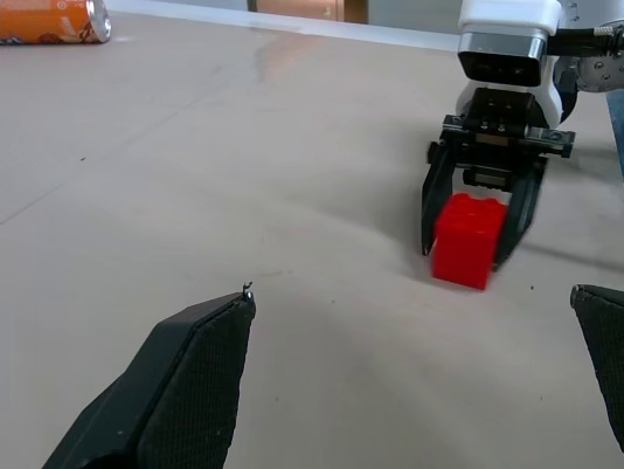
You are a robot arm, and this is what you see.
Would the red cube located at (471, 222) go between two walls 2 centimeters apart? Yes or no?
no
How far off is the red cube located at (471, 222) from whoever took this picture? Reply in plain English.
I'd estimate 23.5 centimeters.
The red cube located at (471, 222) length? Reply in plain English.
close to 4.6 centimeters
